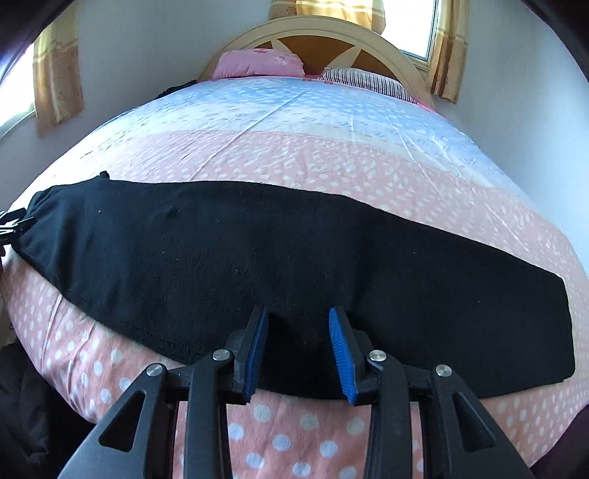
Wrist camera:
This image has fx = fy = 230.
> Tell me the distance from the viewpoint to the spot at pixel (355, 102). (Unit: meters)
Approximately 0.641 metres.
> Tell me the distance from the viewpoint to the spot at pixel (354, 80). (Unit: meters)
Approximately 1.088 metres.
> Tell me the distance from the viewpoint to the spot at pixel (254, 171). (Unit: meters)
Approximately 0.249 metres.
> Tell me the distance from the viewpoint to the spot at pixel (412, 210). (Unit: meters)
Approximately 0.208 metres.
